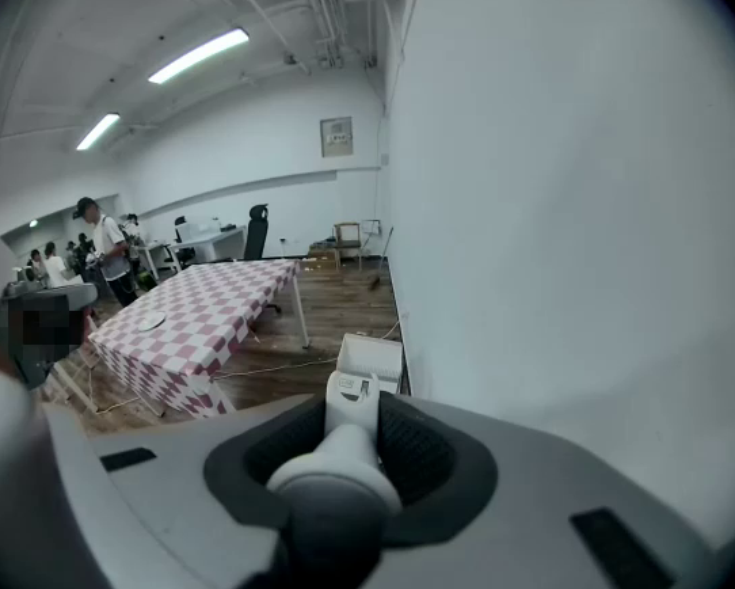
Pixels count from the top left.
Question: Estimate depth: the spot at pixel (292, 239). A rough figure will do.
Answer: 3.3 meters

Question: Of the spot at pixel (265, 193) and the spot at pixel (284, 140), which one is farther from the camera?
Answer: The spot at pixel (265, 193)

Question: I'd like the distance from the camera to the spot at pixel (277, 182). A rough figure will do.
Answer: 2.8 meters

Question: Give me the range from the camera to the spot at pixel (331, 269). A rough figure will do.
Answer: 3.1 meters

Question: From this vantage point, how far off is the spot at pixel (186, 235)? A rough figure will do.
Answer: 2.4 meters

Question: Can you measure the spot at pixel (186, 235) to the spot at pixel (292, 239)? A rough figure will do.
Answer: 1.7 meters

Question: Checking: how far is the spot at pixel (223, 124) from the spot at pixel (277, 182)? A rough figure will do.
Answer: 1.4 meters

